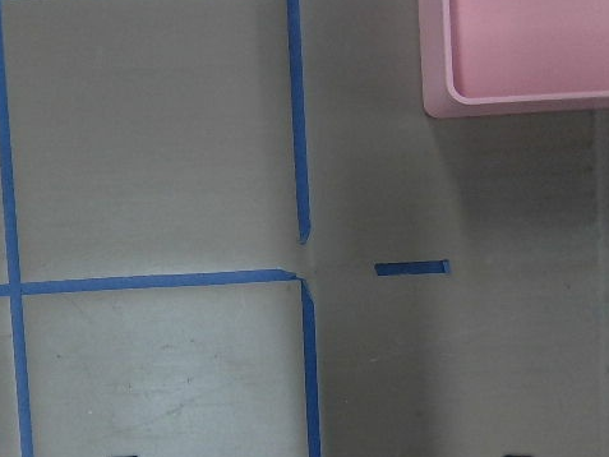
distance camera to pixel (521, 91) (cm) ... 48.5
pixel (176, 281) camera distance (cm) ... 47.9
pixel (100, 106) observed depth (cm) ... 47.6
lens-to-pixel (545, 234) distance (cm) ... 48.7
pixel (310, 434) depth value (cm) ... 48.4
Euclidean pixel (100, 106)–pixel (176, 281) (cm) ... 15.4
